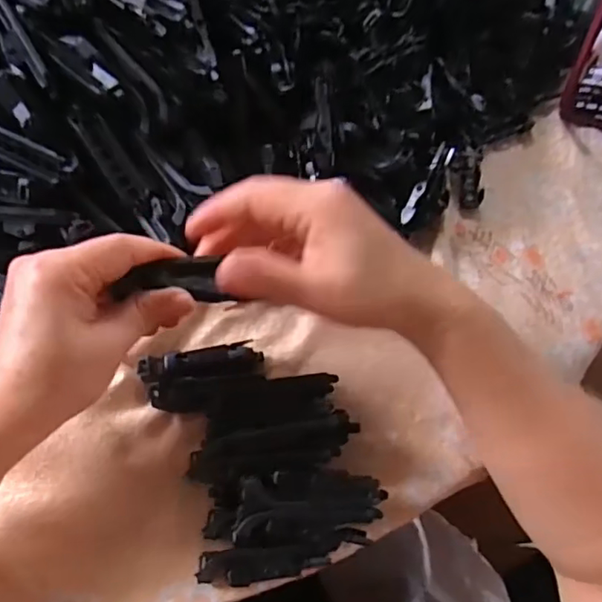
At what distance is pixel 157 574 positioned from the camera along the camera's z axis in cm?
27.7

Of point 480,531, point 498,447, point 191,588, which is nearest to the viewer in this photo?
point 191,588

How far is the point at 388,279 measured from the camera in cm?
26.9

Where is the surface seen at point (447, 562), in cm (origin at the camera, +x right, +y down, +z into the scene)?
(13.9, 25.8, 52.7)

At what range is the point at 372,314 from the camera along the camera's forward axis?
0.267 metres

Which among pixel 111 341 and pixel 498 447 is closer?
pixel 111 341

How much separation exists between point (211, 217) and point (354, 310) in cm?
8.6

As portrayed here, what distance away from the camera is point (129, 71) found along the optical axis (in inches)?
13.71

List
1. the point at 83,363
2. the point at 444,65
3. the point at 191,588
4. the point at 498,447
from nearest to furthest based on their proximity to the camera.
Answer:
the point at 83,363 < the point at 191,588 < the point at 498,447 < the point at 444,65

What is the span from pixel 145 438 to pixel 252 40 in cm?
25.2

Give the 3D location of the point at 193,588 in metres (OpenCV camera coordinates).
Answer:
(-0.059, 0.157, 0.276)

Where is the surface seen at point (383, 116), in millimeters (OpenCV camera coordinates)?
(47, -111, 381)

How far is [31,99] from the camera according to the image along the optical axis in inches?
12.94

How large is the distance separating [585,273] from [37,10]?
14.91 inches

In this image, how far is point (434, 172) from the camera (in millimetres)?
378

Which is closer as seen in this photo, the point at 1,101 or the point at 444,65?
the point at 1,101

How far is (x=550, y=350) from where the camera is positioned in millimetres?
369

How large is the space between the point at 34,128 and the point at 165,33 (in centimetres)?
9.5

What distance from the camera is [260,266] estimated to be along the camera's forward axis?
0.254 m

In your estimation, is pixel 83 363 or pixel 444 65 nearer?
pixel 83 363

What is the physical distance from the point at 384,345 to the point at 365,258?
0.356 feet

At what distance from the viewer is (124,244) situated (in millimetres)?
257

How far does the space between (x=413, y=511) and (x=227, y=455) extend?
0.115 metres
